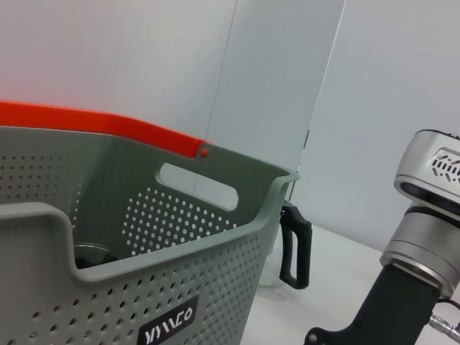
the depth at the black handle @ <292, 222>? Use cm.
About 58.3 cm.

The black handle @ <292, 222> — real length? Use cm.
About 11.0 cm.

